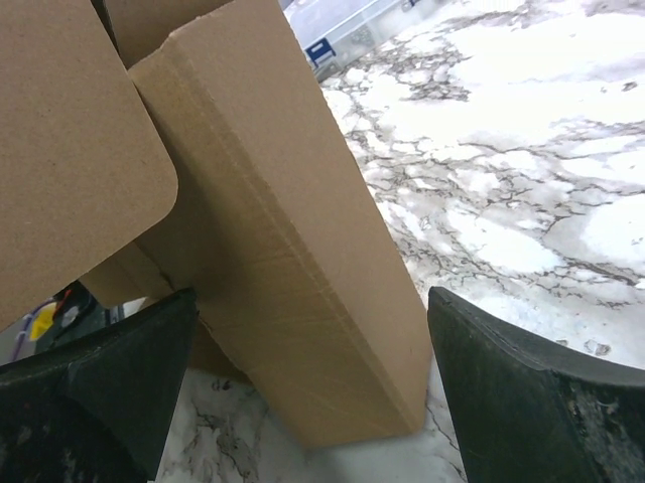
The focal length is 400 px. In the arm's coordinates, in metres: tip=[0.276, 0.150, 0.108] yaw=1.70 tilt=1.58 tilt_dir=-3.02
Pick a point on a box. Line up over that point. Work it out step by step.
Box: pixel (274, 230)
Spot straight below the gripper: (310, 296)
Offset right in the picture ≈ 0.011 m, after correcting for the viewing angle (in raw pixels, the point is left of the landing spot)
Offset up in the picture ≈ 0.000 m
Picture right, in the arm's axes = (cos(yaw), sin(yaw)) = (cos(1.70), sin(1.70)) = (-0.129, 0.992)
Picture up, in the arm's axes = (-sin(yaw), cos(yaw)) = (-0.992, -0.129)
Move = offset right * picture right + offset up * picture up = 0.011 * (-0.129, 0.992) + 0.000 * (-0.992, -0.129) = (-0.001, 0.011) m
Target = tip + move = (0.276, 0.150) + (-0.001, 0.011) = (0.275, 0.161) m
Length of the move = sqrt((-0.001)^2 + 0.011^2) = 0.011 m
Lined up before the move (within 0.02 m)? 0.011 < 0.02, so yes
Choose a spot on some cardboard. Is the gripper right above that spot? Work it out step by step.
Cardboard: pixel (88, 180)
Spot straight below the gripper: (310, 296)
Offset right in the picture ≈ -0.007 m
Offset up in the picture ≈ -0.011 m, after correcting for the viewing angle (in raw pixels, the point is above the landing spot)
Picture right, in the arm's axes = (cos(yaw), sin(yaw)) = (cos(1.70), sin(1.70)) = (-0.129, 0.992)
Picture up, in the arm's axes = (-sin(yaw), cos(yaw)) = (-0.992, -0.129)
Move = offset right * picture right + offset up * picture up = -0.007 * (-0.129, 0.992) + (-0.011) * (-0.992, -0.129) = (0.012, -0.006) m
Target = tip + move = (0.276, 0.150) + (0.012, -0.006) = (0.288, 0.144) m
Length of the move = sqrt(0.012^2 + (-0.006)^2) = 0.013 m
Lined up (within 0.02 m)? 0.013 < 0.02, so yes
